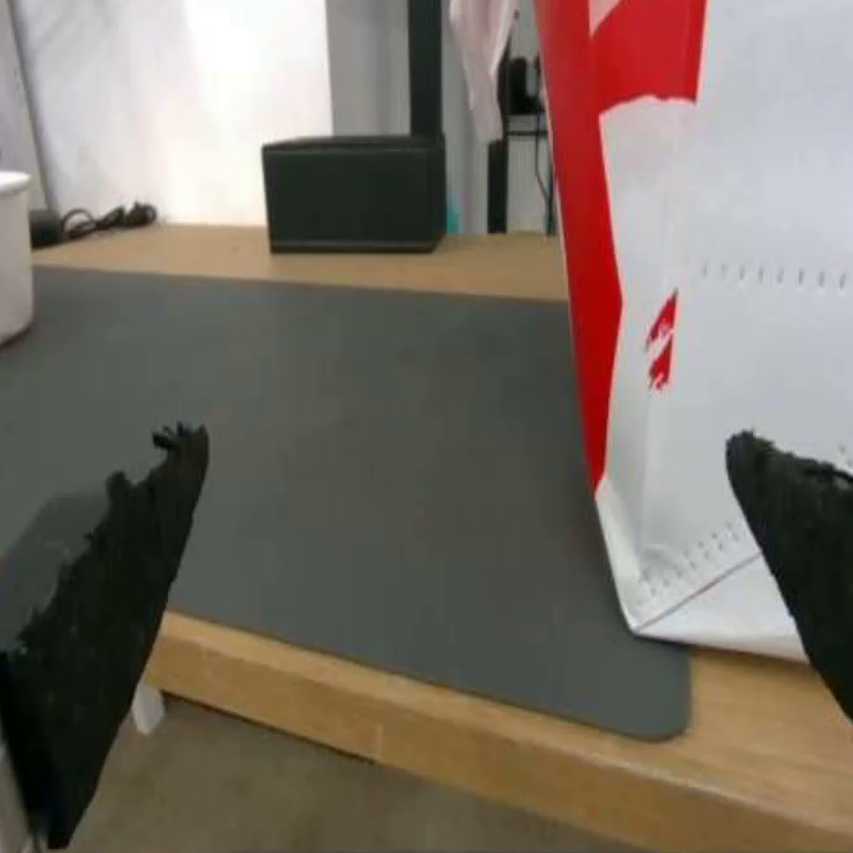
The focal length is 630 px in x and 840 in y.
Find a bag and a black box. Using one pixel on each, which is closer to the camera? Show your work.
Bag: pixel (793, 164), depth ≈ 17.8 cm
Black box: pixel (339, 194), depth ≈ 73.7 cm
Comparison: 17.8 < 73.7
Answer: bag
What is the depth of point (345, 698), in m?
0.25
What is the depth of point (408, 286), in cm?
64.3
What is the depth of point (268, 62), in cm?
87.3
